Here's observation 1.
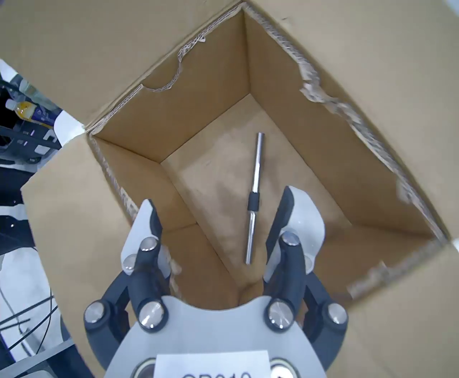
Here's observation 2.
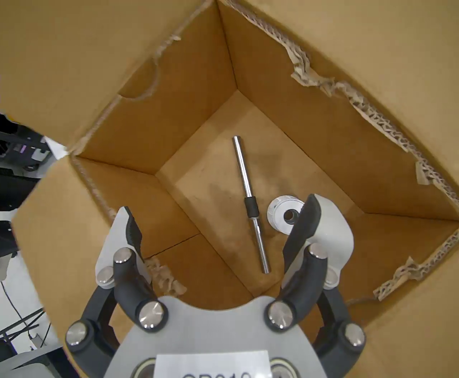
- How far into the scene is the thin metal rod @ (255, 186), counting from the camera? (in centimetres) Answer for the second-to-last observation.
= 30.7
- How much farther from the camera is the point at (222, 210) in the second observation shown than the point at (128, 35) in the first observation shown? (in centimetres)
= 15.6
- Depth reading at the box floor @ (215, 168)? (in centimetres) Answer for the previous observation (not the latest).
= 33.1
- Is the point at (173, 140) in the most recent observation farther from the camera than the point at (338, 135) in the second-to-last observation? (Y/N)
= Y
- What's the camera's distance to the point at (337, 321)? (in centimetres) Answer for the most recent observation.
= 7.0
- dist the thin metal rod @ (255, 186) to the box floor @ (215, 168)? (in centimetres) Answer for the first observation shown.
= 8.4
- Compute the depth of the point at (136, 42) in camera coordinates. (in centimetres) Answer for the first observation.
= 16.5
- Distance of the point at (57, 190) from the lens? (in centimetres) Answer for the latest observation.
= 18.4
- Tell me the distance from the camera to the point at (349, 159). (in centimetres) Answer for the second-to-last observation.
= 18.4
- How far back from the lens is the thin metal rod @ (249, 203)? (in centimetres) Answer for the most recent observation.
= 28.8
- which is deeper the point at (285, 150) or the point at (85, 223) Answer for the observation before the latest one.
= point at (285, 150)
